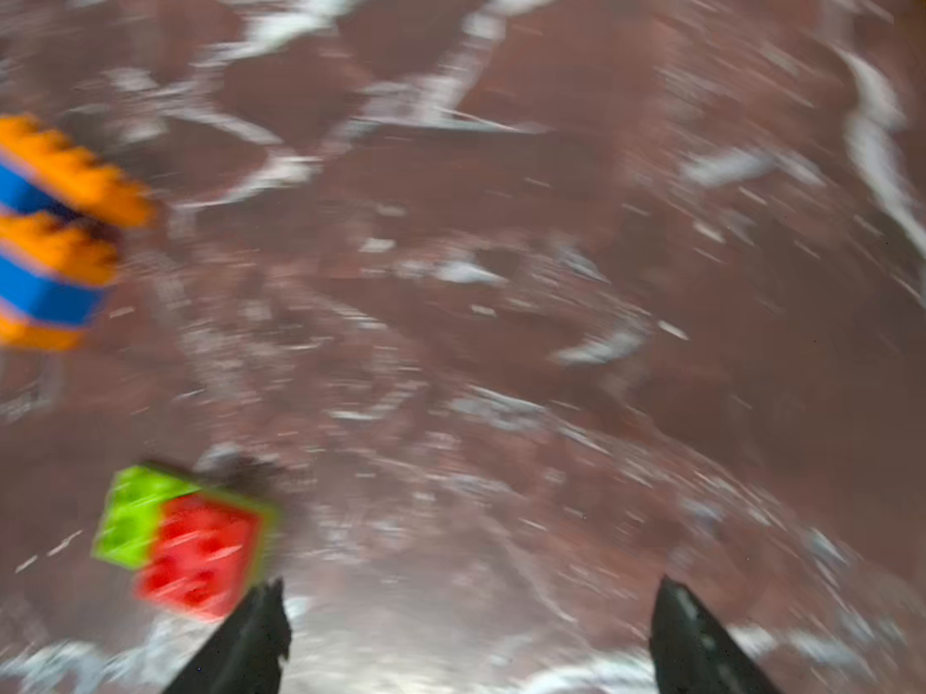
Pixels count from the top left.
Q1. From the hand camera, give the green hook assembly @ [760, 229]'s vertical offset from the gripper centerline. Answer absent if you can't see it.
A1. absent

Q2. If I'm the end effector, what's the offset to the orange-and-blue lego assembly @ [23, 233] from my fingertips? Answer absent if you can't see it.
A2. Left by 7.1 inches, up by 0.2 inches and forward by 5.9 inches

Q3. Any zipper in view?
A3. No

